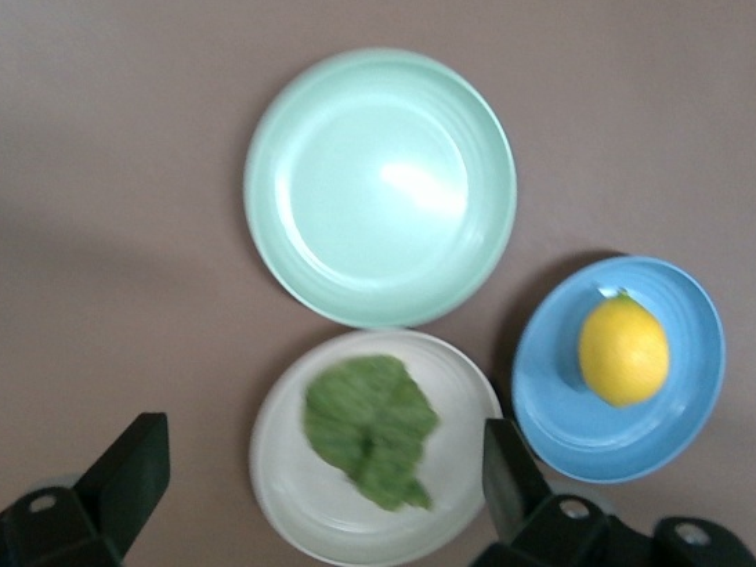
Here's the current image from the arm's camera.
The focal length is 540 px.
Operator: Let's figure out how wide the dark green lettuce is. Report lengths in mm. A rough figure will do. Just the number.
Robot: 99
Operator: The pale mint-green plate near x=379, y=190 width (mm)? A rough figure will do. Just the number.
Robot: 201
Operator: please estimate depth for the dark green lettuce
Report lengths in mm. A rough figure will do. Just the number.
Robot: 411
